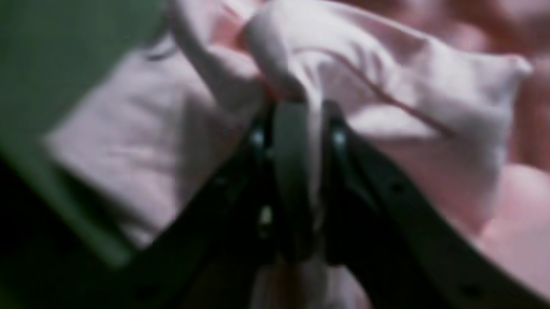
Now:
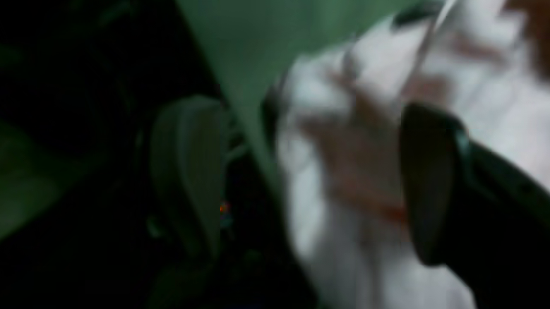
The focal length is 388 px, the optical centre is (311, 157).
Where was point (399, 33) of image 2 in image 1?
[131, 62]
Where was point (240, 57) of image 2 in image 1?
[3, 134]
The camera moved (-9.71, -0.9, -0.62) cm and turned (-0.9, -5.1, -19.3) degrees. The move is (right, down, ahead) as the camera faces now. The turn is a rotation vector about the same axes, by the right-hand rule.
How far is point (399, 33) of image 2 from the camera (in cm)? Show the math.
Same point in image 1: (131, 62)
Lens distortion: small
Corrected for the turn = (131, 62) rotated by (0.9, 5.1, 19.3) degrees = (211, 12)
Disparity in x = 211 - 399 = -188 px
Pixels from centre = 211 - 311 = -100 px
Depth = (focal length * move right - pixels from centre * move ahead) / disparity = (388 * (-9.71) - (-100) * (-0.62)) / (-188) = (-3767.48 - 62) / (-188) = -3829.48 / (-188) = 20.4 cm
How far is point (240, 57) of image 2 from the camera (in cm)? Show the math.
Same point in image 1: (3, 134)
Lens distortion: small
Corrected for the turn = (3, 134) rotated by (0.9, 5.1, 19.3) degrees = (78, 40)
Disparity in x = 78 - 240 = -162 px
Pixels from centre = 78 - 311 = -233 px
Depth = (focal length * move right - pixels from centre * move ahead) / disparity = (388 * (-9.71) - (-233) * (-0.62)) / (-162) = (-3767.48 - 144.46) / (-162) = -3911.94 / (-162) = 24.1 cm
